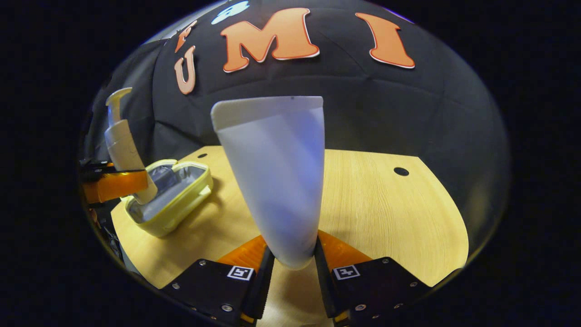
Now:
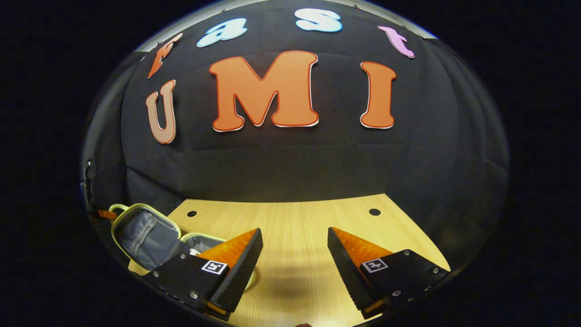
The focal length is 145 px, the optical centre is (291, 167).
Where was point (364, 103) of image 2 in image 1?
[369, 41]
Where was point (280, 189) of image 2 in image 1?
hidden
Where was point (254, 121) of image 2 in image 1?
[257, 58]
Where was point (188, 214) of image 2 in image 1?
[198, 156]
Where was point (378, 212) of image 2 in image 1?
[406, 173]
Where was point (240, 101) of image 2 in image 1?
[245, 47]
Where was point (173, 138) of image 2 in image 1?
[193, 87]
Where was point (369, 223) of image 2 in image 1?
[390, 182]
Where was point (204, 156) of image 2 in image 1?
[217, 99]
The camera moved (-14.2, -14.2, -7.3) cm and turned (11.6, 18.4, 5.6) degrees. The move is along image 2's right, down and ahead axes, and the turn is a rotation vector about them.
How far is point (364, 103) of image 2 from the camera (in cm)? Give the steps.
Match in image 1: (369, 41)
Lens distortion: too large to triangulate
Estimated depth: about 40.4 cm
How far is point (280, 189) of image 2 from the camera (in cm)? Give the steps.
Match in image 1: hidden, so can't triangulate
Estimated depth: about 57.2 cm
